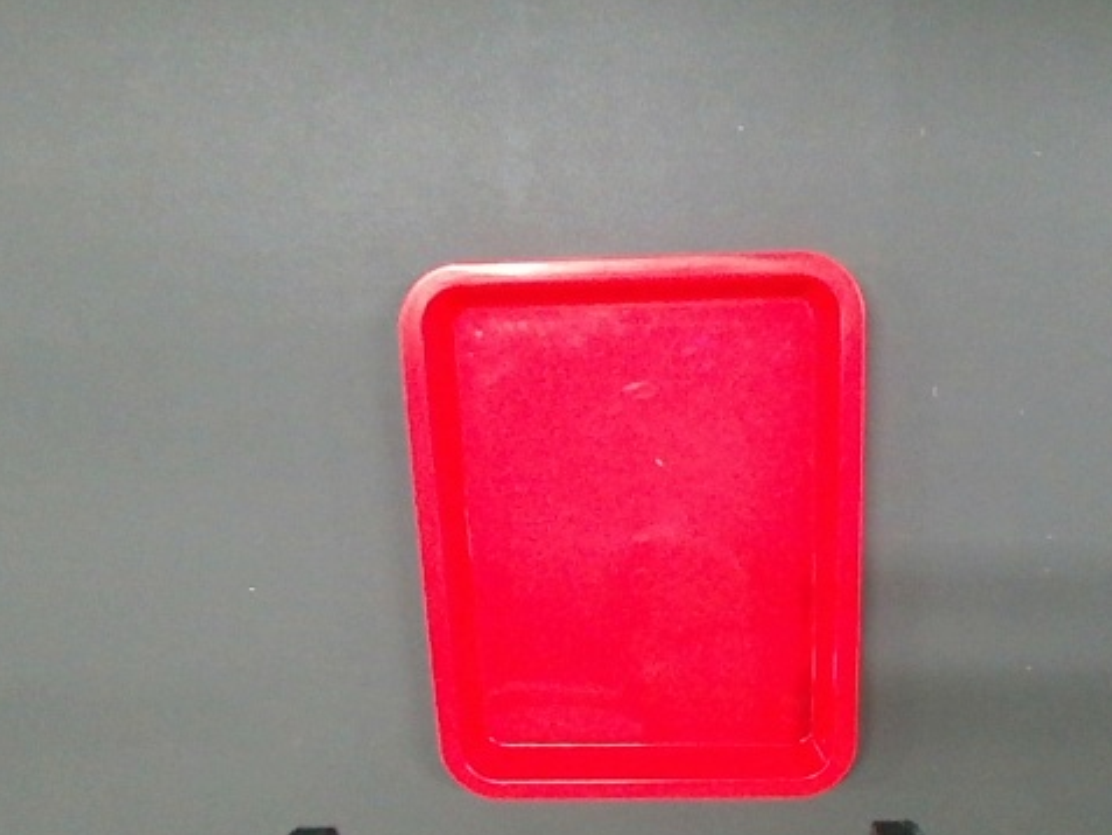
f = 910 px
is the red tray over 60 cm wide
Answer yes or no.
no
